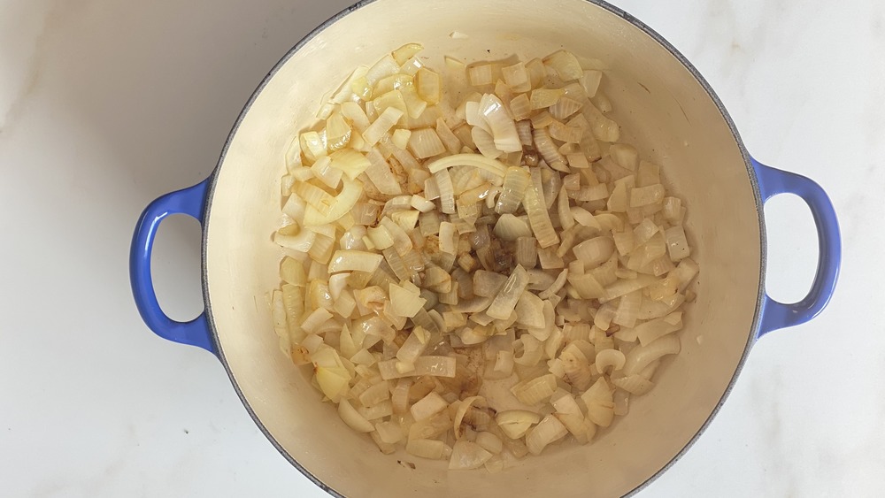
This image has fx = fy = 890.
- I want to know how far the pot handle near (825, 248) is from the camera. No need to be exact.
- 0.42 m
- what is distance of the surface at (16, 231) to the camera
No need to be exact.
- 0.49 m
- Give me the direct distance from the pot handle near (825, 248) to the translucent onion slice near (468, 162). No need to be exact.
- 0.18 m
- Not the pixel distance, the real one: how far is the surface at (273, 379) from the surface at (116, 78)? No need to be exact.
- 0.19 m
